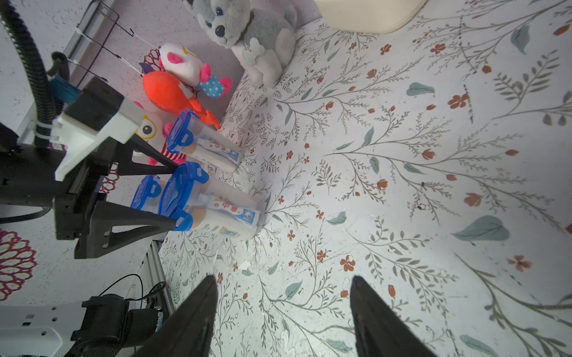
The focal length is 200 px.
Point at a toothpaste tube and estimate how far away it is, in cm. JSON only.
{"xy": [207, 144], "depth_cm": 42.6}
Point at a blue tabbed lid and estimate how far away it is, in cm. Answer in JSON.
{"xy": [150, 187], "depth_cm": 40.5}
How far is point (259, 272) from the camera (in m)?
0.31
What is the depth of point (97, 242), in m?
0.20
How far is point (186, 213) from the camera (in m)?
0.26
